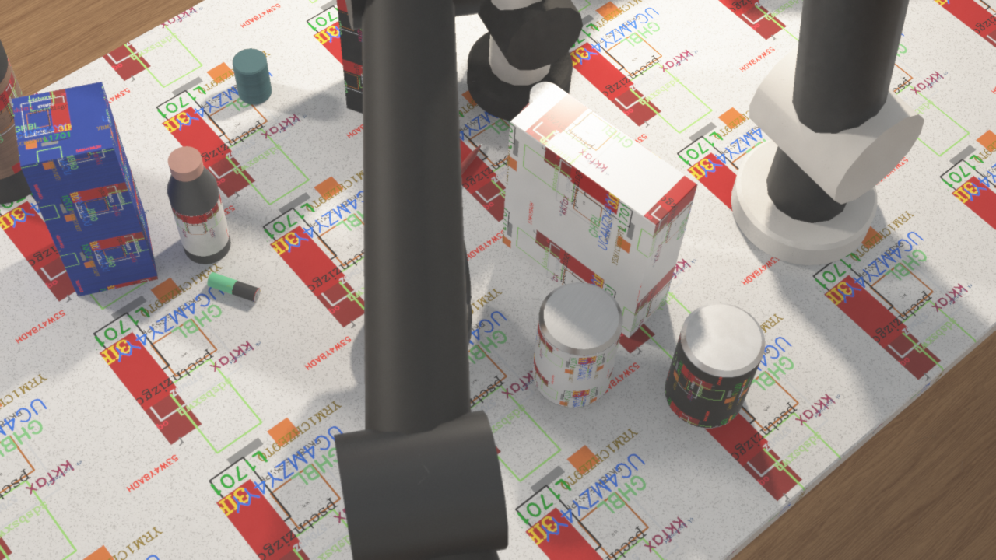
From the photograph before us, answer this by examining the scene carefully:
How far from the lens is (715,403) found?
1.219 m

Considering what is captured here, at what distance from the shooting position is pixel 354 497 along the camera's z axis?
71.1 centimetres

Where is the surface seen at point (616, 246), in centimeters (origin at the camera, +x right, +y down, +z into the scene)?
(10.5, -2.9, 121.7)

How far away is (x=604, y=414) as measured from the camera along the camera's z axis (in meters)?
1.271

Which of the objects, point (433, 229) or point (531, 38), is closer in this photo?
point (433, 229)

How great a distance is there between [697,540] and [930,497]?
911 mm

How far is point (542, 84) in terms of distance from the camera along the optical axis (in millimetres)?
1299

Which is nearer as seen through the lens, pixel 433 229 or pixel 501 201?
pixel 433 229

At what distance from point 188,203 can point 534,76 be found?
0.388 meters

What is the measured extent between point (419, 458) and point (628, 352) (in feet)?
1.993

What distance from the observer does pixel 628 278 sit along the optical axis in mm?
1239

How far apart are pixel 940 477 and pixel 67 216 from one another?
4.430 ft

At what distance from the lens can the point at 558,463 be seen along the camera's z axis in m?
1.243

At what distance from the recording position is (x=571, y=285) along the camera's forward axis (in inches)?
47.81

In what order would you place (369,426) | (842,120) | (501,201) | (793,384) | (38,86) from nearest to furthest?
1. (369,426)
2. (842,120)
3. (793,384)
4. (501,201)
5. (38,86)

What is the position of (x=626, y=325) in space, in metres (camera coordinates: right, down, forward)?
(0.122, 0.043, 1.300)

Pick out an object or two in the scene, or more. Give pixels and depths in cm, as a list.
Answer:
- box (84,187): 118.3 cm
- bottle (197,208): 126.1 cm

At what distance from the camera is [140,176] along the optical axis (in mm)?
1394
